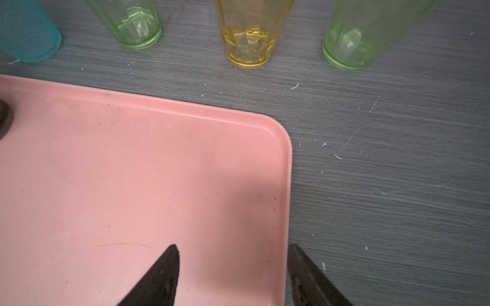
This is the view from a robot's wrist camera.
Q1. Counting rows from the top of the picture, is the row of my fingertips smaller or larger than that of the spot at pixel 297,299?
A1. smaller

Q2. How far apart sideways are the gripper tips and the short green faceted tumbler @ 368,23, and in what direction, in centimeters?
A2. right by 12.5 centimeters

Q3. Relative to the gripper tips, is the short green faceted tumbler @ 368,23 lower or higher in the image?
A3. higher

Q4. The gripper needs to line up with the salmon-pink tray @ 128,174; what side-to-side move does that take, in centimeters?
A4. left by 10.3 centimeters

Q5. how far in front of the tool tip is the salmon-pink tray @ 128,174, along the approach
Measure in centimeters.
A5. ~8.0 centimeters

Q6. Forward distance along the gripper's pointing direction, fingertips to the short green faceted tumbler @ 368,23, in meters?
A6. ~0.128 meters

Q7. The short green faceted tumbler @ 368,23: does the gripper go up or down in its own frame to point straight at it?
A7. up

